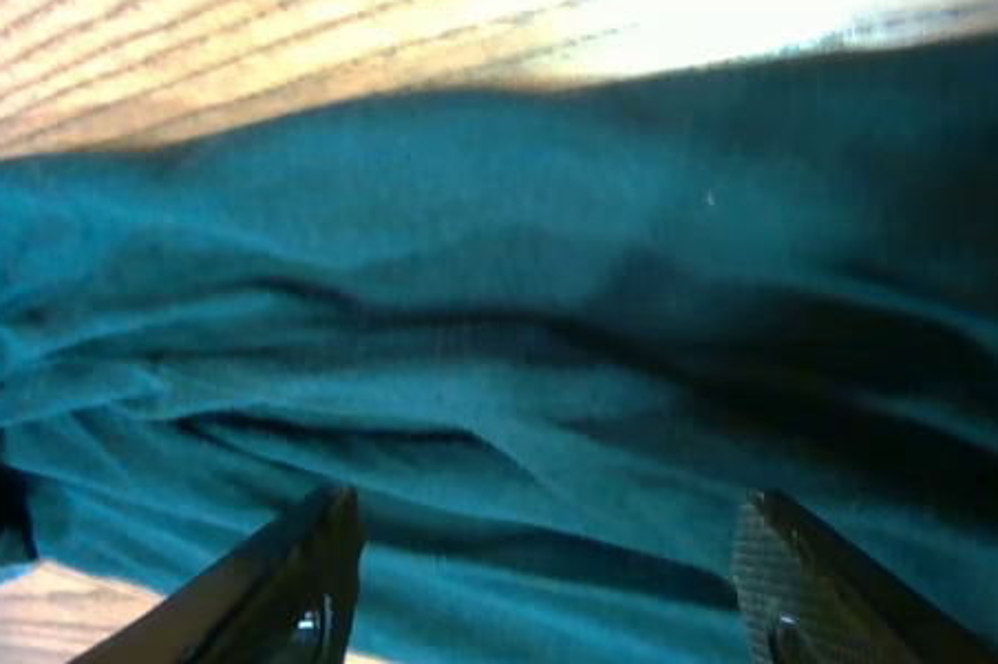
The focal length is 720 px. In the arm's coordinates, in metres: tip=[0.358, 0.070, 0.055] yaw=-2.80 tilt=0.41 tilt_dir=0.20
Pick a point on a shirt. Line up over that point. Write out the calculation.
Shirt: at (619, 312)
Going straight down, the gripper lands at: (666, 334)
Error right in the image ≈ -0.010 m
Error up in the image ≈ 0.004 m
Image right, in the arm's axes = (cos(yaw), sin(yaw)) = (cos(-2.80), sin(-2.80)) = (-0.942, -0.335)
Image up, in the arm's axes = (-sin(yaw), cos(yaw)) = (0.335, -0.942)
Move = error right × image right + error up × image up = -0.010 × (-0.942, -0.335) + 0.004 × (0.335, -0.942) = (0.011, 0.000) m
Target = tip + move = (0.358, 0.070) + (0.011, 0.000) = (0.369, 0.070) m
Distance to move = √(0.011² + 0.000²) = 0.011 m
Lined up to begin with (within 0.02 m)? 0.011 < 0.02, so yes
